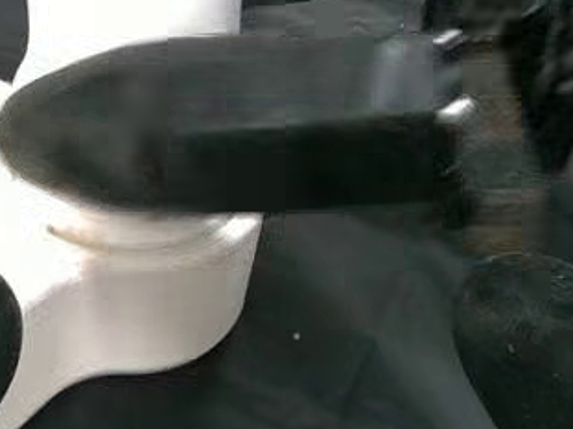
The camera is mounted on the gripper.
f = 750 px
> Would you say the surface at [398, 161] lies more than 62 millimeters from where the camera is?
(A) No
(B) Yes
B
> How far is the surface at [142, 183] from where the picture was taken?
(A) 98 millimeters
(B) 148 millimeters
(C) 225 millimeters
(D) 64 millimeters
A
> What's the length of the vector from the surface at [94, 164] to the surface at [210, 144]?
18 millimeters
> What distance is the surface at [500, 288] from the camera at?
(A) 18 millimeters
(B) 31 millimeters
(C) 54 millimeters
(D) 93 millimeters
D
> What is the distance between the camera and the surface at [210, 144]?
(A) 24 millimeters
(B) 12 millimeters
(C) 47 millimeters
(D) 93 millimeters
D
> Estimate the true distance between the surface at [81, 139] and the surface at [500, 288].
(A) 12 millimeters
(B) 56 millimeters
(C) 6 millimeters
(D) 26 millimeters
B
